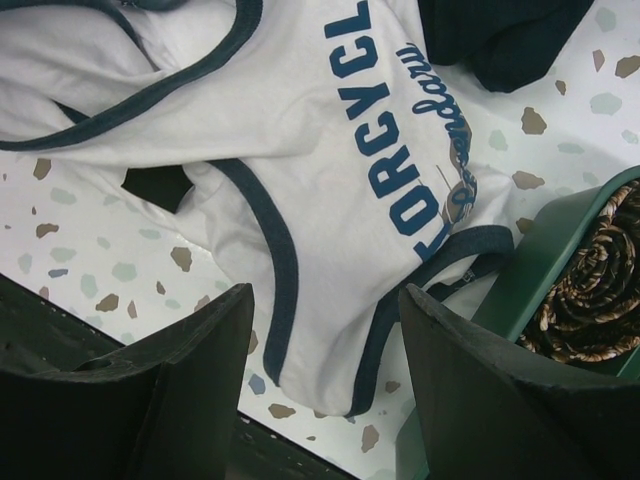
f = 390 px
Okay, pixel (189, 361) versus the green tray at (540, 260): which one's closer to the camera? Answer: pixel (189, 361)
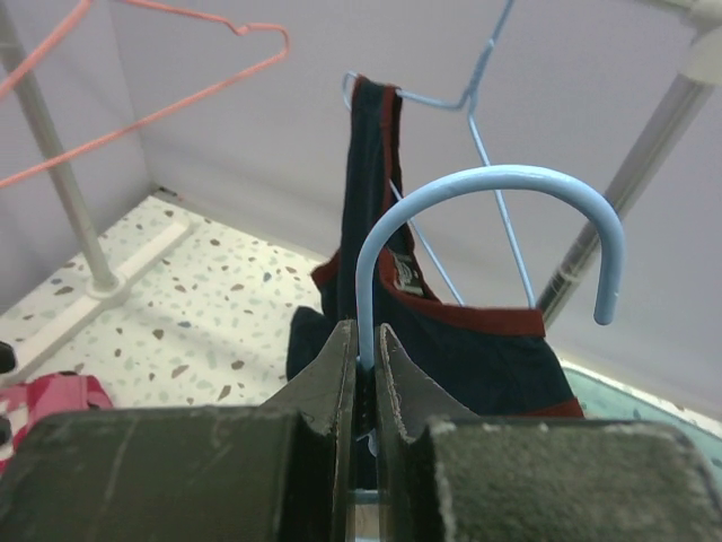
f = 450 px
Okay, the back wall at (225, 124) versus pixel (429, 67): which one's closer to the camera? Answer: pixel (429, 67)
